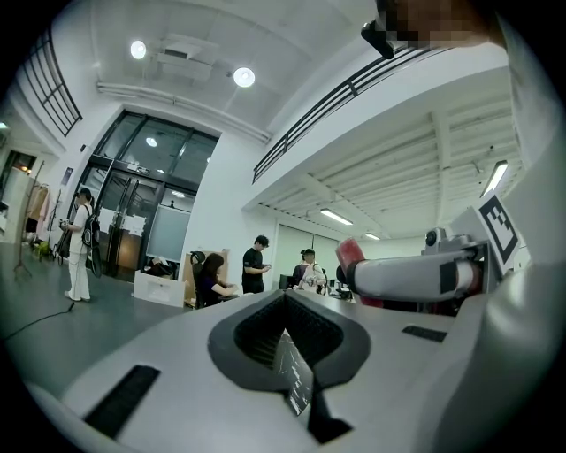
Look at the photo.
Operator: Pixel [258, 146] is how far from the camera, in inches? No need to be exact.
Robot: It's about 162 inches away.
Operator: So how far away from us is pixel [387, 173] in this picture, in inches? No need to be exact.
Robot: Roughly 70 inches from the viewpoint.
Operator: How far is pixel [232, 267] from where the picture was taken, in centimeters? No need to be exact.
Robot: 324 centimeters.
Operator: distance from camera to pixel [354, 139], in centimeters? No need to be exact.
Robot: 114 centimeters, roughly.
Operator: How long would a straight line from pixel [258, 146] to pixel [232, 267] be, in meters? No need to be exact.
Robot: Roughly 3.91 meters.
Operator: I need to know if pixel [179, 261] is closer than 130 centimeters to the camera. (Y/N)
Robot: N
